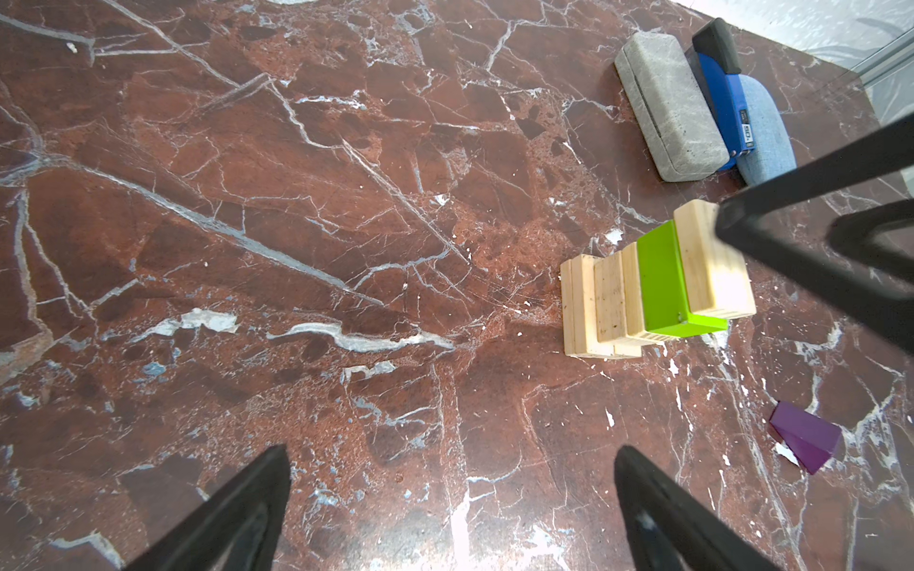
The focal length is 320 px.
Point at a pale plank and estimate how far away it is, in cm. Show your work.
Position in the image: (712, 267)
Endpoints: (701, 199), (725, 318)
Size in pixels = sqrt((725 - 701)^2 + (318 - 199)^2) = 121 px
Actual size: about 6.3 cm
Depth = focal length * actual size / size in pixels = 320 * 6.3 / 121 = 16.7 cm
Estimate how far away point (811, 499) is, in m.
0.291
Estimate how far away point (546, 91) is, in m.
0.345
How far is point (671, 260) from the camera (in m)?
0.191
